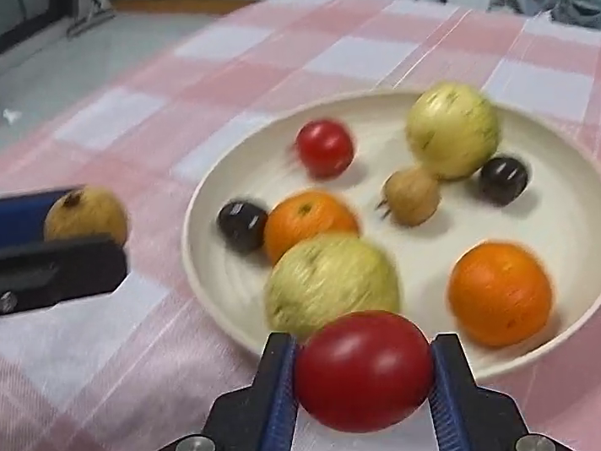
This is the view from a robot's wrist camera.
Suppose someone insists the red tomato at column 363, row 371 is not closer to the camera than the large wrinkled pale-green fruit at column 452, row 131. Are they wrong or right?
wrong
If each object's y is its pixel distance from the top edge of the image, which is farther from zero, the large wrinkled pale-green fruit at column 452, row 131 or the red tomato at column 363, row 371?
the red tomato
